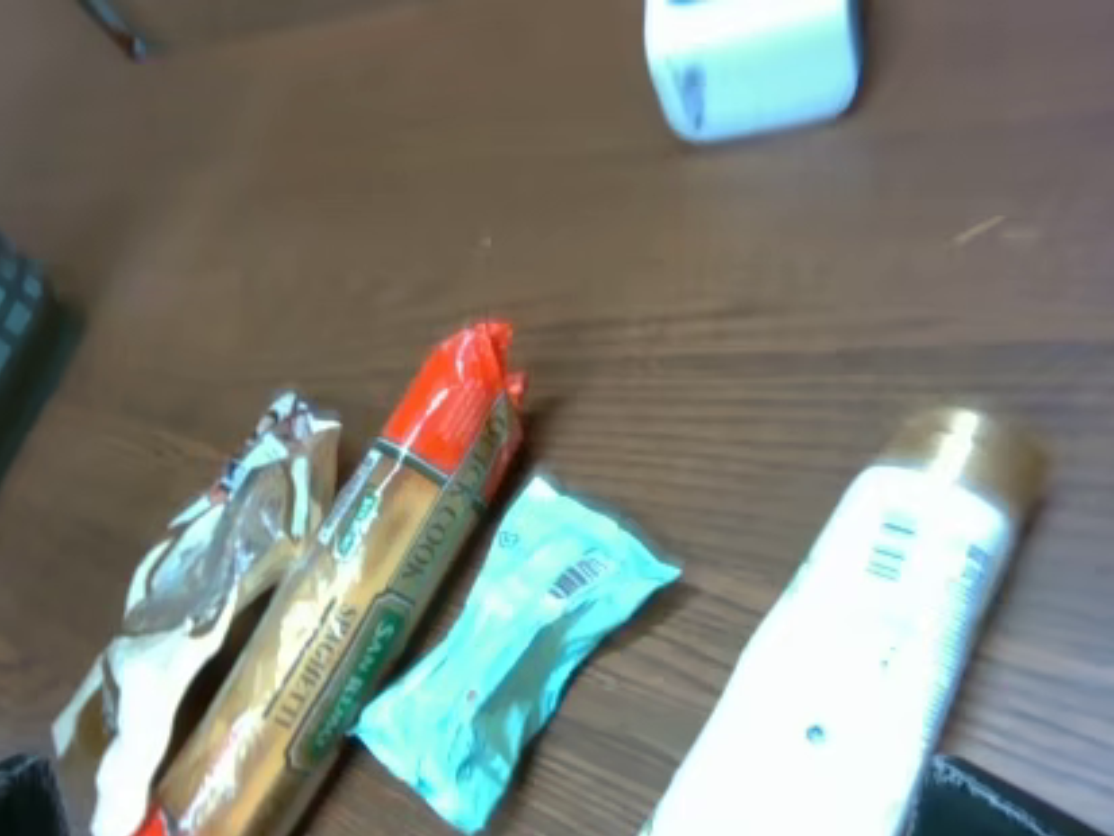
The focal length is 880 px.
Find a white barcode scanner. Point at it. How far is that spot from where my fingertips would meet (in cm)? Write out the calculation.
Where the fingertips would meet: pixel (481, 803), depth ≈ 9.5 cm
White barcode scanner: pixel (751, 57), depth ≈ 38.3 cm
Ahead = object depth - fingertip depth = 38.3 - 9.5 = 28.8 cm
Right of the fingertips ≈ 11.8 cm
Down from the fingertips ≈ -22.1 cm
Total distance = √(ahead² + right² + down²) = √(28.8² + 11.8² + (-22.1)²) = 38.2 cm
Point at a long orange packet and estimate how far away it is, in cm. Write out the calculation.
Position in the image: (236, 791)
Opposite edges: (256, 626), (368, 697)
Size in the image = √((368 - 256)² + (697 - 626)²) = 133 px
Physical size ≈ 5.5 cm
Distance = focal length · physical size / size in the image = 880 · 5.5 / 133 = 36.4 cm
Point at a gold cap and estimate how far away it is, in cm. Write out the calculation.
Position in the image: (956, 443)
Opposite edges: (901, 424), (1046, 483)
Size in the image = √((1046 - 901)² + (483 - 424)²) = 157 px
Physical size ≈ 4.8 cm
Distance = focal length · physical size / size in the image = 880 · 4.8 / 157 = 26.9 cm
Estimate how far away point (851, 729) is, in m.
0.255
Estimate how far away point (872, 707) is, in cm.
25.3
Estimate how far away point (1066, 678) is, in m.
0.262
